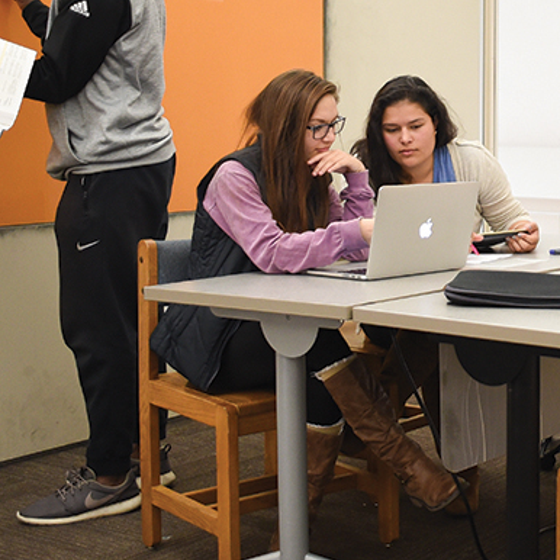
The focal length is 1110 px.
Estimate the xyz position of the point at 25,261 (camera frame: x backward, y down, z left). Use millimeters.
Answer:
(-3711, -61, 859)

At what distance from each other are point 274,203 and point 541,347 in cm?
93

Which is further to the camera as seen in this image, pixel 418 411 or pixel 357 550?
pixel 418 411

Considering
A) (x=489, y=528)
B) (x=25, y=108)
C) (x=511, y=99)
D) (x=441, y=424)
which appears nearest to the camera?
(x=441, y=424)

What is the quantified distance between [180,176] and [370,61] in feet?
4.42

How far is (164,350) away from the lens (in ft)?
9.11

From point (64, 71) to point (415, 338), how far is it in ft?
3.88

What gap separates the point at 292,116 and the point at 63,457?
65.7 inches

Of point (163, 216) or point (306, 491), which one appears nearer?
point (306, 491)

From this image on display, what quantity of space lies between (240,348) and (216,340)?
0.20 feet

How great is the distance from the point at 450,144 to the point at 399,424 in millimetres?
978

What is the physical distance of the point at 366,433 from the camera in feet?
8.62

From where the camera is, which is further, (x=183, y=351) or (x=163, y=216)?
(x=163, y=216)

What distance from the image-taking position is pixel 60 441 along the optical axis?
388 cm

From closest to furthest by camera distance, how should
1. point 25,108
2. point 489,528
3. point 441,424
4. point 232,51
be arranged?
point 441,424 < point 489,528 < point 25,108 < point 232,51

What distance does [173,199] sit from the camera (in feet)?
13.8

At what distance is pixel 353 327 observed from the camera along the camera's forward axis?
85.1 inches

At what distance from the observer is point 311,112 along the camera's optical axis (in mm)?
2725

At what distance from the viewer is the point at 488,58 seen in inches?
231

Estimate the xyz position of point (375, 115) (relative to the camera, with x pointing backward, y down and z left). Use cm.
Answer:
(-336, -50, -29)

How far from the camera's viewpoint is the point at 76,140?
3104 mm

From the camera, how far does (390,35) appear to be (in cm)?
521

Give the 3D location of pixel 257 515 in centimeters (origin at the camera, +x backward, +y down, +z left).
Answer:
(-317, 67, 6)
